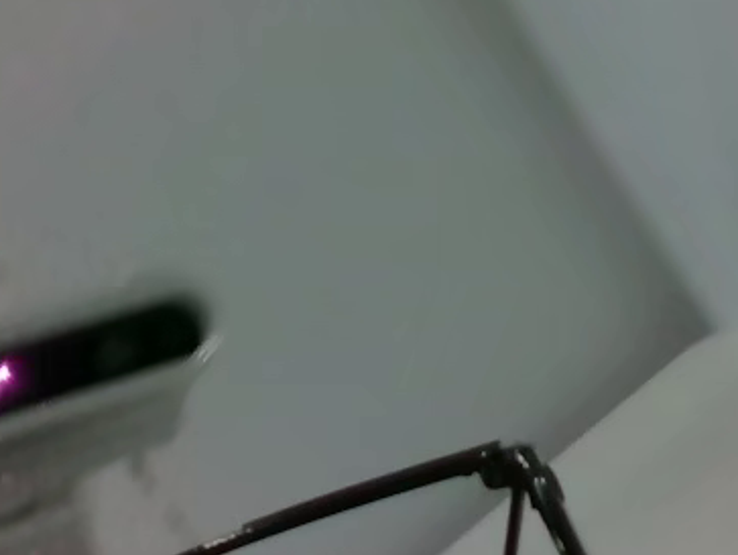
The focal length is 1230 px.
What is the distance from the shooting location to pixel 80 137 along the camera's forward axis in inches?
28.42

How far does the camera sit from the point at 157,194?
2.428 ft

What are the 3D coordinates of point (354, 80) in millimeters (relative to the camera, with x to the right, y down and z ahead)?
(-9, -124, 774)

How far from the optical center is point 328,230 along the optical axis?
782mm

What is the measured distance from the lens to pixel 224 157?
2.464ft

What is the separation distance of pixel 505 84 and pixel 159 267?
25.6 centimetres

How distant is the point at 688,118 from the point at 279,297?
27.7 centimetres

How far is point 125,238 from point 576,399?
32.9 centimetres

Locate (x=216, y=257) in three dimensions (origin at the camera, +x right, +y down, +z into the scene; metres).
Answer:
(-0.094, -0.013, 0.758)

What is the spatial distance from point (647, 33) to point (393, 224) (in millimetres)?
199

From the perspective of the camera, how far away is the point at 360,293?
2.610ft

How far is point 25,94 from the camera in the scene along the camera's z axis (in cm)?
71.0

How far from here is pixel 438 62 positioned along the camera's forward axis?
2.594ft

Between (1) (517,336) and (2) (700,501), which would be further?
(1) (517,336)

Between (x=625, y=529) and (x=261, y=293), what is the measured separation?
0.860 feet

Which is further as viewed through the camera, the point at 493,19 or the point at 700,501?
the point at 493,19

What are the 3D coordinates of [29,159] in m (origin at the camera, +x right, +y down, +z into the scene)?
(-0.194, -0.068, 0.714)

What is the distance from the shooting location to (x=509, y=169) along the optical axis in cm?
81.7

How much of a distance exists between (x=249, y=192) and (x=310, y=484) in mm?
193

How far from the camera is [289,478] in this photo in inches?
31.06
